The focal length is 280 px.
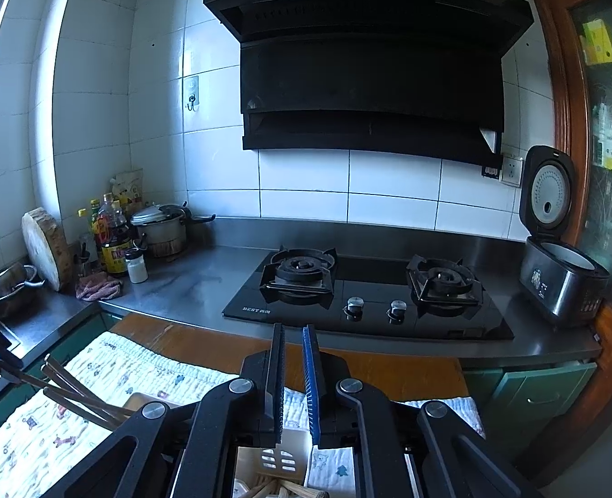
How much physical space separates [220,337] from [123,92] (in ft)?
3.89

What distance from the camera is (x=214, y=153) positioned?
3.295 ft

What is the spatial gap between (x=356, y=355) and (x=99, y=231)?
931mm

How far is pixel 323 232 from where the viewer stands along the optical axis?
100.8cm

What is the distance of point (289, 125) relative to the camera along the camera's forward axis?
2.861 feet

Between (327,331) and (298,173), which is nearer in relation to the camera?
(327,331)

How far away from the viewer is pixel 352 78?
740 mm

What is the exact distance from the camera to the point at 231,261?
959 millimetres

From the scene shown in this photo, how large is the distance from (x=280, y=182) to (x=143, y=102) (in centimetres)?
75.6

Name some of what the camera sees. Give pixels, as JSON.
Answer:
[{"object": "gas stove", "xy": [363, 290]}]

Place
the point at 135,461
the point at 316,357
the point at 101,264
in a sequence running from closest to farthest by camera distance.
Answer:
1. the point at 135,461
2. the point at 316,357
3. the point at 101,264

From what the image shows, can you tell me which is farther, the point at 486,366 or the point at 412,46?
the point at 412,46

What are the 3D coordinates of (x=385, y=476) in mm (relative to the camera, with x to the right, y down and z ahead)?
(19, 49, 44)

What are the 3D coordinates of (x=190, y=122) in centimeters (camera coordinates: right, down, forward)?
(-45.6, -51.8, 97.3)

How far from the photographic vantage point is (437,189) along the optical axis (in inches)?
35.21

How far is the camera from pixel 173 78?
0.91 metres

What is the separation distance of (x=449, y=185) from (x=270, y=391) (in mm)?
994

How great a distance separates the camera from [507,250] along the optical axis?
34.63 inches
